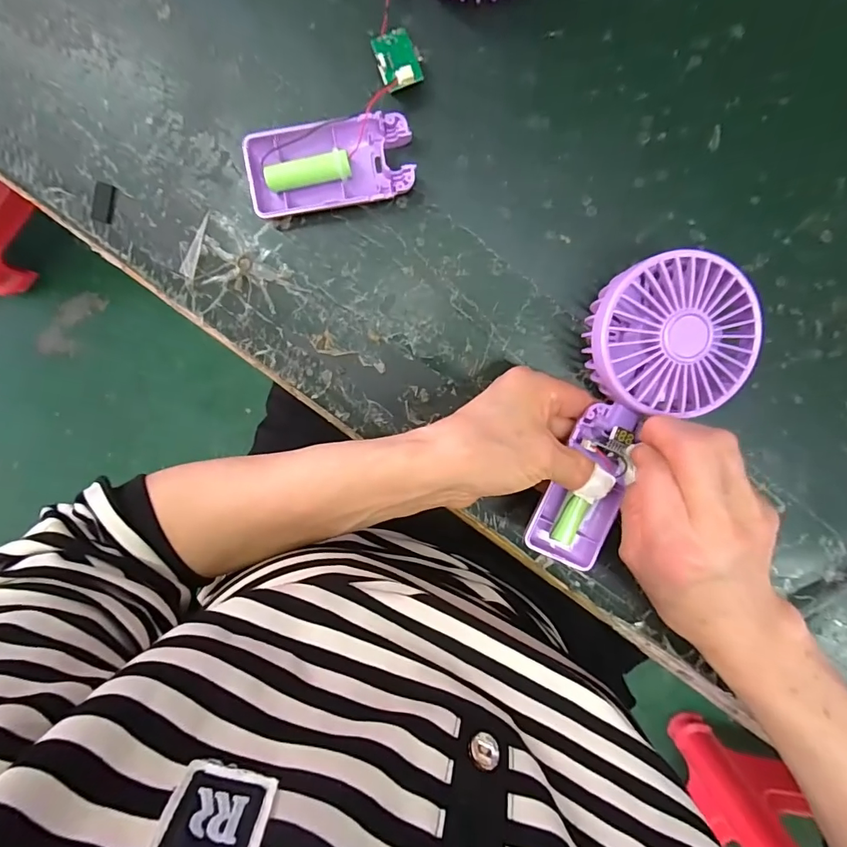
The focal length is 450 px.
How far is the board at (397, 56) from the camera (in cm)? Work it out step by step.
Edge pixels: (387, 32), (407, 87)
Physical size ~ 3.2 cm
Apparent size = sqrt((407 - 387)**2 + (87 - 32)**2) = 59 px
Distance from the camera = focal length * physical size / apparent size = 450 * 3.2 / 59 = 24.4 cm
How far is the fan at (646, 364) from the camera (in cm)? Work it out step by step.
Edge pixels: (745, 276), (524, 541)
Physical size ~ 19.4 cm
Apparent size = sqrt((745 - 524)**2 + (541 - 276)**2) = 345 px
Distance from the camera = focal length * physical size / apparent size = 450 * 19.4 / 345 = 25.3 cm
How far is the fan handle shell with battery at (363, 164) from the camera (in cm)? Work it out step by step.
Edge pixels: (245, 167), (411, 137)
Physical size ~ 9.8 cm
Apparent size = sqrt((411 - 245)**2 + (167 - 137)**2) = 169 px
Distance from the camera = focal length * physical size / apparent size = 450 * 9.8 / 169 = 26.1 cm
